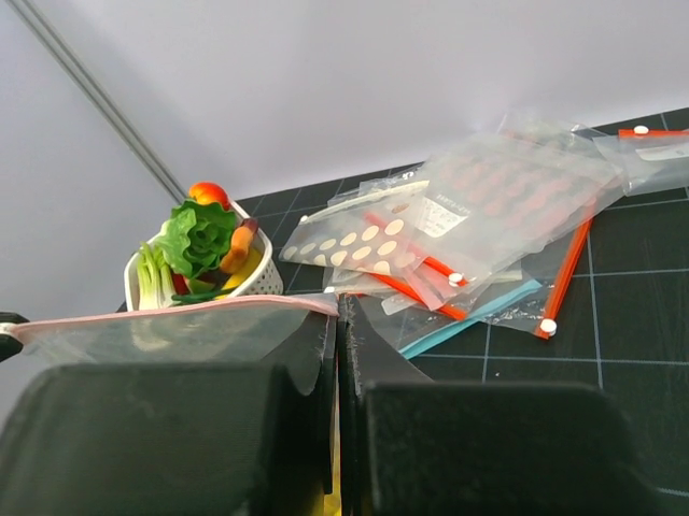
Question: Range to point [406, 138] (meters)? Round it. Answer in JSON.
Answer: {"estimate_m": 0.78}

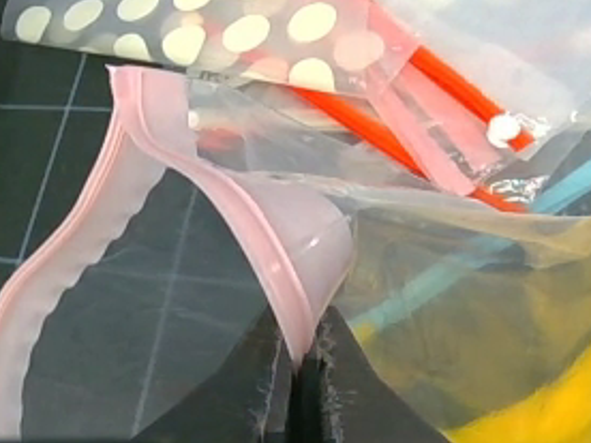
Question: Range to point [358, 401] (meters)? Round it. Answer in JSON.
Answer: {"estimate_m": 0.10}

